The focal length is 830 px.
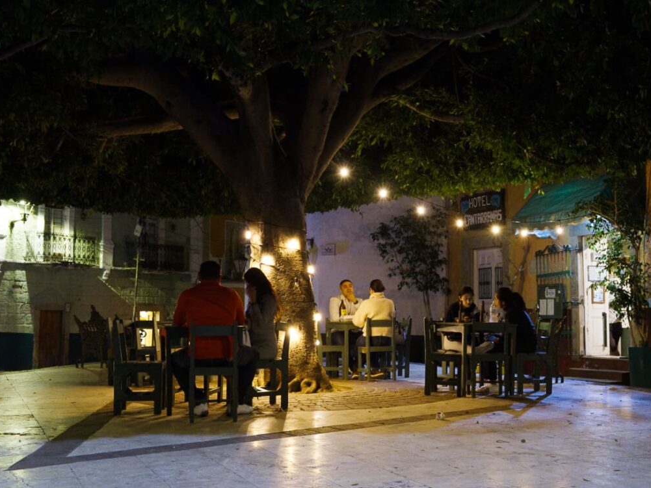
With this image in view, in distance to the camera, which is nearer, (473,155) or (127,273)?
(473,155)

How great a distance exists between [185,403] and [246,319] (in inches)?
51.3

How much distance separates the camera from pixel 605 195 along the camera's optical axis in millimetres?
14232

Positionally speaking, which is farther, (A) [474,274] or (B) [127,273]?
(B) [127,273]

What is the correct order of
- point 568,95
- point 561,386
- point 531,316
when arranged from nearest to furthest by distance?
point 568,95 < point 561,386 < point 531,316

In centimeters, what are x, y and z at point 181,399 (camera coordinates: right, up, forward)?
(-177, -190, 1016)

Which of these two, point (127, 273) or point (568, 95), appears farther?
point (127, 273)

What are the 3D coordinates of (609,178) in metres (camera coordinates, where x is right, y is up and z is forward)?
(4.98, 1.15, 14.58)

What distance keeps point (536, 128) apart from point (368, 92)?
231 cm

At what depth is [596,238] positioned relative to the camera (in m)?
14.5

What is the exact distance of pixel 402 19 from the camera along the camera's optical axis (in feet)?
26.1

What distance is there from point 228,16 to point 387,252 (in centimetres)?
1681

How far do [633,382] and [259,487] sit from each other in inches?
377

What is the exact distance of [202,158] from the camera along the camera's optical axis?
14165mm

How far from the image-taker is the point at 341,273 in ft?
86.6

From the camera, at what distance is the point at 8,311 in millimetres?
26113

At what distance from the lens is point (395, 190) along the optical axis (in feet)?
48.3

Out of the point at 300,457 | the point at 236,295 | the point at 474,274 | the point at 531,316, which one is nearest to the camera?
the point at 300,457

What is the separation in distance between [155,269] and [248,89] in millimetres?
20654

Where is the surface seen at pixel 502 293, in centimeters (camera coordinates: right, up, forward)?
(241, -67, 1132)

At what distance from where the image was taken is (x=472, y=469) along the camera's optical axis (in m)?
5.57

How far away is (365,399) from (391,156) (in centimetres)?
477

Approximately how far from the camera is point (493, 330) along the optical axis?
10.1 m
